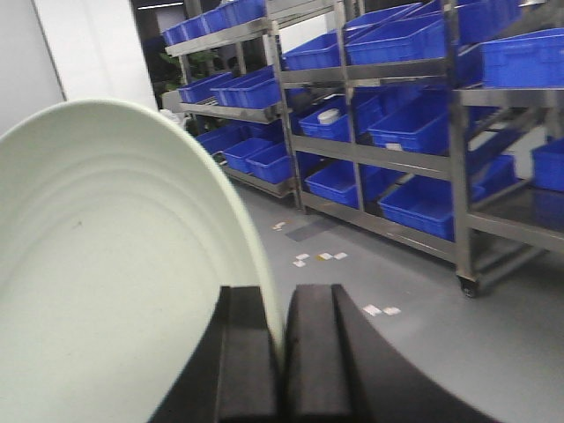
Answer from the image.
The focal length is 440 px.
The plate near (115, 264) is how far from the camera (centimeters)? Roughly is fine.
About 17cm.
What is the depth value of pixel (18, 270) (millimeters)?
Looks like 178mm.
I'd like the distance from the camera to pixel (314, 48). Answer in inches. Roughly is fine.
Looks like 97in.
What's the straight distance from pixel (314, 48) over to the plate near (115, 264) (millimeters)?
It comes to 2471mm.
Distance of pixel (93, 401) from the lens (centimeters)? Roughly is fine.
17cm from the camera.
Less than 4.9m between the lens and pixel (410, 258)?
Yes
